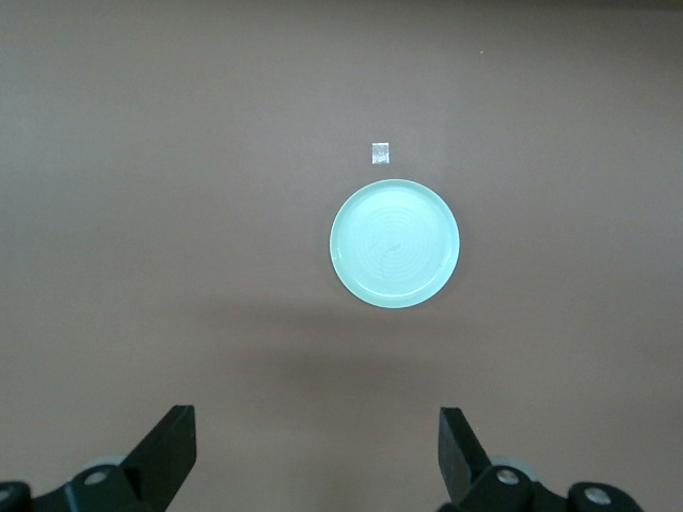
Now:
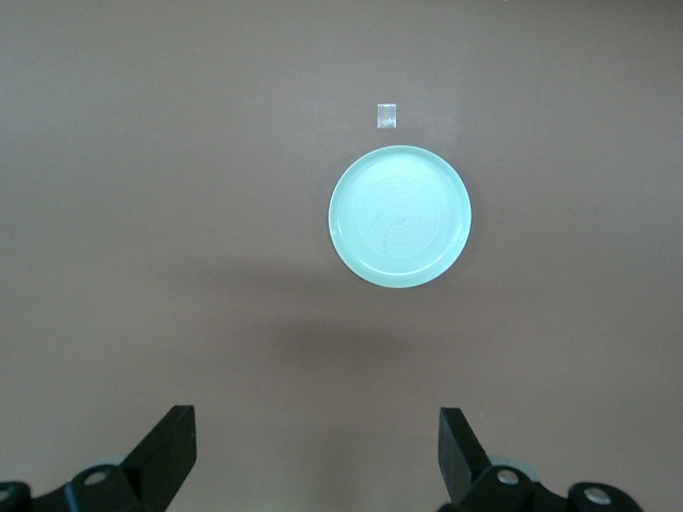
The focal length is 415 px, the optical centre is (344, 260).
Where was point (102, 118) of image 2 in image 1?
[125, 160]
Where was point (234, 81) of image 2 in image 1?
[243, 125]
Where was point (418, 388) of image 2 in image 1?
[417, 404]
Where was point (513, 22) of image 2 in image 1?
[489, 71]
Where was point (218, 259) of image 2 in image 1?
[228, 285]
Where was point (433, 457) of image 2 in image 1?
[434, 470]
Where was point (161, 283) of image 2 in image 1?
[175, 308]
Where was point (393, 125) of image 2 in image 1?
[386, 161]
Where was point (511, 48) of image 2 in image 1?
[489, 93]
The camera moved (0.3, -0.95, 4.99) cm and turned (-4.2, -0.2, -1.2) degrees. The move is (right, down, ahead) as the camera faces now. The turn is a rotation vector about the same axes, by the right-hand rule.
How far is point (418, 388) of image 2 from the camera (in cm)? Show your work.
In image 1: (417, 404)
Lens distortion: small
Corrected for the turn = (417, 404) rotated by (4.2, 0.2, 1.2) degrees = (414, 372)
Disparity in y = 372 - 388 = -16 px
Pixels from centre = 372 - 260 = 112 px
Depth = (focal length * move down - pixels from centre * move ahead) / disparity = (415 * (-0.95) - 112 * 4.99) / (-16) = (-394.25 - 558.88) / (-16) = -953.13 / (-16) = 59.6 cm
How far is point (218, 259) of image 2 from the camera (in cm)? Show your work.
In image 1: (228, 285)
Lens distortion: small
Corrected for the turn = (228, 285) rotated by (4.2, 0.2, 1.2) degrees = (230, 252)
Disparity in x = 230 - 218 = 12 px
Pixels from centre = 230 - 344 = -114 px
Depth = (focal length * move right - pixels from centre * move ahead) / disparity = (415 * 0.3 - (-114) * 4.99) / 12 = (124.5 - (-568.86)) / 12 = 693.36 / 12 = 57.8 cm
